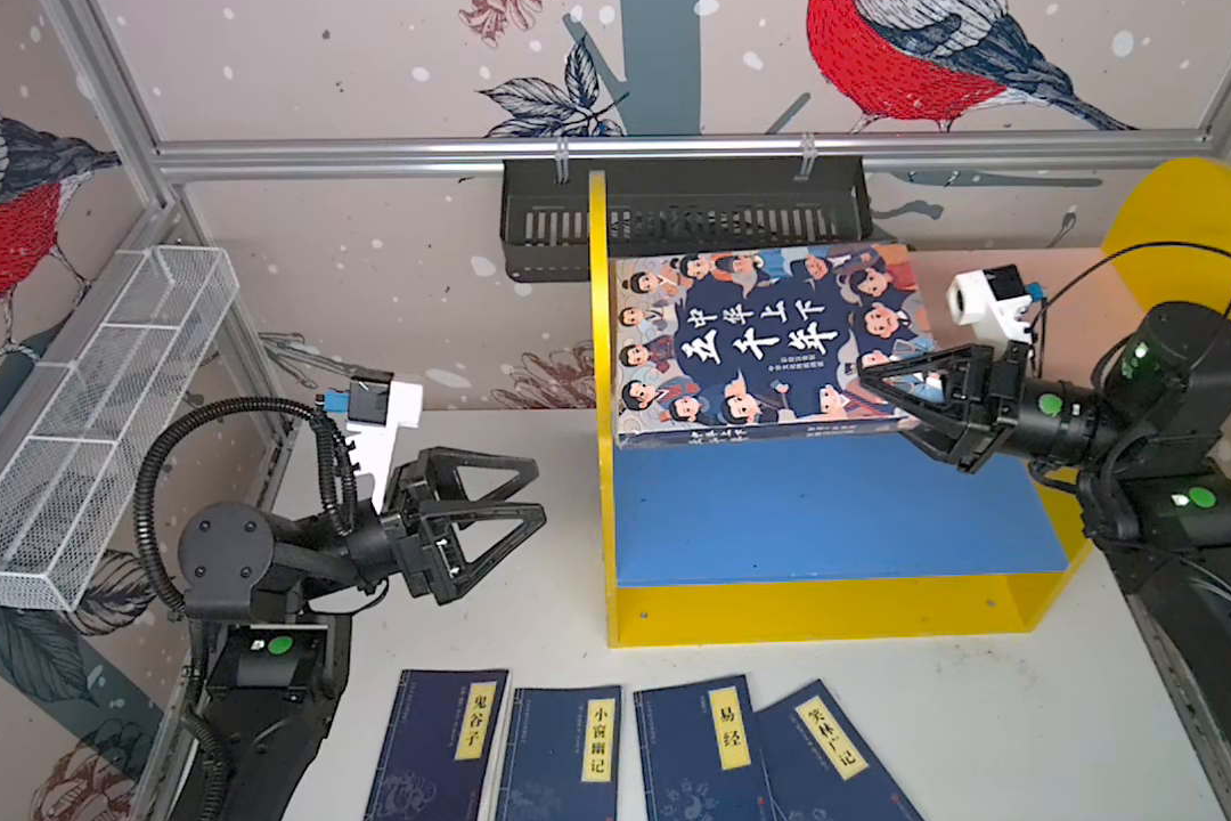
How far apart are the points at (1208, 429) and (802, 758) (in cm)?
52.1
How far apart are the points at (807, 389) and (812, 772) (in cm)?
46.3
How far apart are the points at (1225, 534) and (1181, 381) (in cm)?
9.8
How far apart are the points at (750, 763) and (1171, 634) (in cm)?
45.8
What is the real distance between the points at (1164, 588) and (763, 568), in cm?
42.7
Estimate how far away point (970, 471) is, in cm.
62.1
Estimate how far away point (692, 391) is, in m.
0.613
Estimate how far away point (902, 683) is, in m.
0.947
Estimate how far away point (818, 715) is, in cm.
91.3
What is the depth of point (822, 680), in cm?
94.8
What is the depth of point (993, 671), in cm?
97.1
